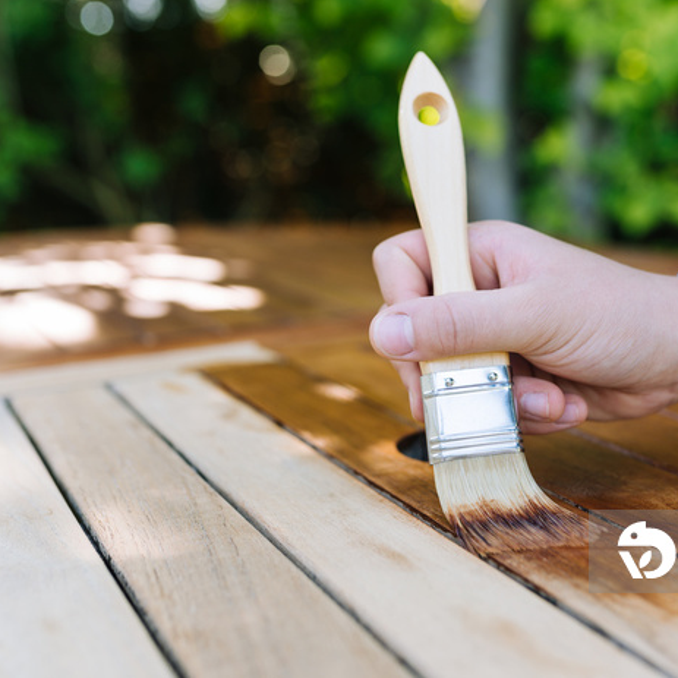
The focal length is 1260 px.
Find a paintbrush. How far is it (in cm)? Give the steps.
Pixel: (479, 378)
Endpoints: (418, 53), (505, 549)
Size in the image = √((505 - 418)² + (549 - 53)²) = 504 px
Physical size ≈ 20.2 cm
Depth = focal length · physical size / size in the image = 1260 · 20.2 / 504 = 50.5 cm
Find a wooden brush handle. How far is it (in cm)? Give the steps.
Pixel: (438, 191)
Endpoints: (418, 53), (464, 366)
Size in the image = √((464 - 418)² + (366 - 53)²) = 316 px
Physical size ≈ 13.3 cm
Depth = focal length · physical size / size in the image = 1260 · 13.3 / 316 = 53.0 cm
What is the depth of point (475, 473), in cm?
50.2
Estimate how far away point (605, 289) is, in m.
0.535
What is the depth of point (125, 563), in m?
0.466
